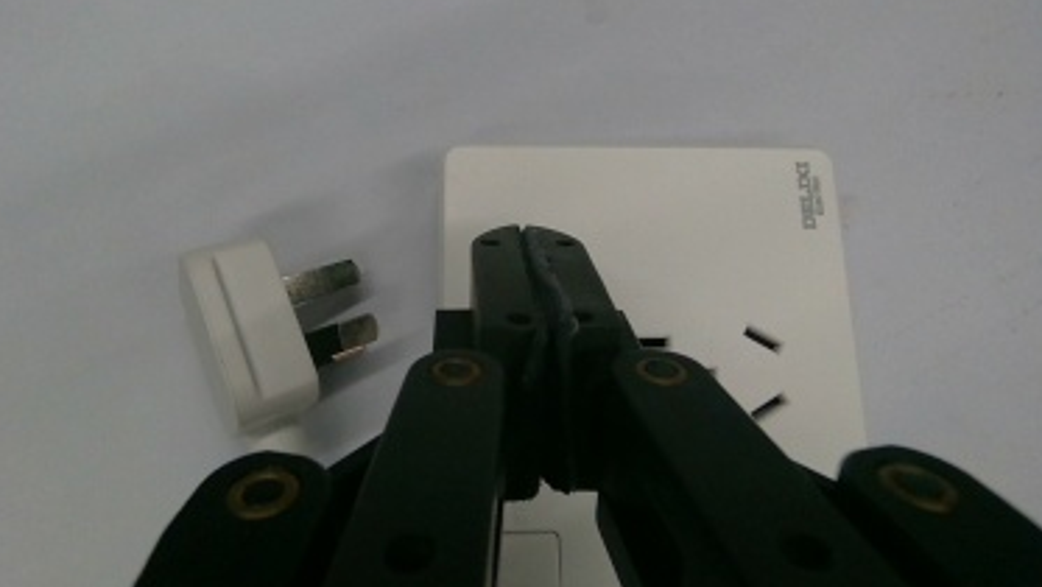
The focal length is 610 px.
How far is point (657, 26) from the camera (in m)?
0.163
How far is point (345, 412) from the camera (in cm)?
14.2
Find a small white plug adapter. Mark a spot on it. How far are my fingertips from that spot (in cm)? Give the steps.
Where the fingertips would meet: at (532, 314), depth: about 11.4 cm
Small white plug adapter: at (263, 356), depth: about 11.0 cm
Ahead = object depth - fingertip depth = 11.0 - 11.4 = -0.4 cm
Right of the fingertips: about -4.9 cm
Down from the fingertips: about 0.7 cm
Total distance = sqrt(ahead^2 + right^2 + down^2) = sqrt((-0.4)^2 + (-4.9)^2 + 0.7^2) = 5.0 cm
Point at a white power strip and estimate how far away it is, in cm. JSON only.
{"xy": [705, 225], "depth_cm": 12.8}
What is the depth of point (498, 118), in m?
0.157
